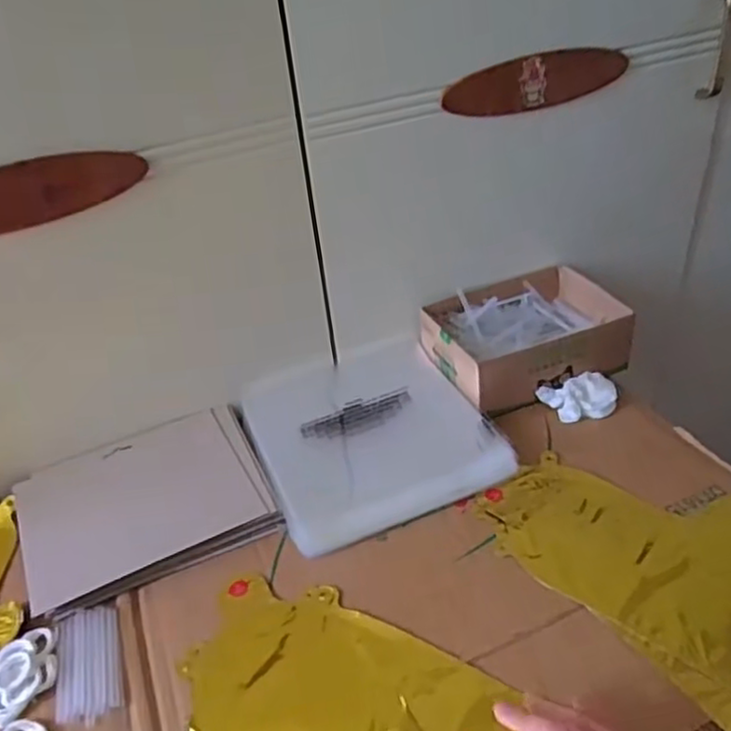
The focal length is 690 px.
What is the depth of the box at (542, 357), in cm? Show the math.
Edges: (437, 368), (622, 303)
True size ~ 20.5 cm
Size in pixels = sqrt((622 - 437)**2 + (368 - 303)**2) = 196 px
Depth = focal length * true size / size in pixels = 690 * 20.5 / 196 = 72.2 cm
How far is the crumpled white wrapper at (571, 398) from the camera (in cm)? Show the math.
Edges: (541, 402), (614, 383)
True size ~ 7.4 cm
Size in pixels = sqrt((614 - 541)**2 + (402 - 383)**2) = 75 px
Depth = focal length * true size / size in pixels = 690 * 7.4 / 75 = 68.1 cm
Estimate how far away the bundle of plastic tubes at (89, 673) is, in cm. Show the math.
Edges: (88, 608), (88, 725)
True size ~ 8.5 cm
Size in pixels = 725 - 608 = 117 px
Depth = focal length * true size / size in pixels = 690 * 8.5 / 117 = 50.1 cm
